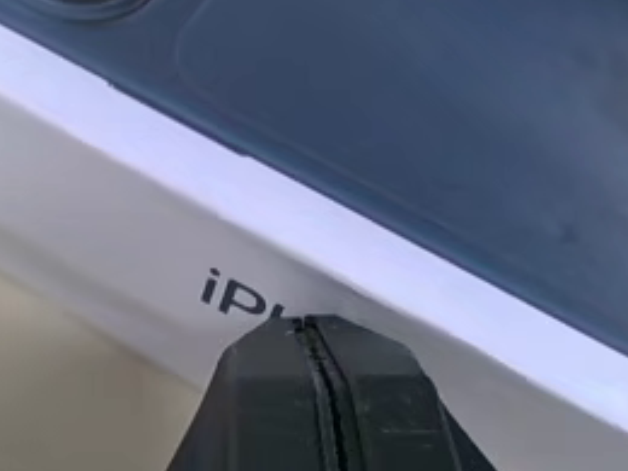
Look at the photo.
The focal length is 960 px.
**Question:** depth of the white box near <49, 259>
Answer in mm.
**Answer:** 117 millimeters.

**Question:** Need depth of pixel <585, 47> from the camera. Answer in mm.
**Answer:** 124 millimeters.

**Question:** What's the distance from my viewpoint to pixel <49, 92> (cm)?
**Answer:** 9.8 centimeters.

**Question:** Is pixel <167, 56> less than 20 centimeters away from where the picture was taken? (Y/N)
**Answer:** Y.

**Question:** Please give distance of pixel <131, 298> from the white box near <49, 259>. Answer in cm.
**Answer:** 1.3 centimeters.

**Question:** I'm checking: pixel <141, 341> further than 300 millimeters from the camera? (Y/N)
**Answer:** N.

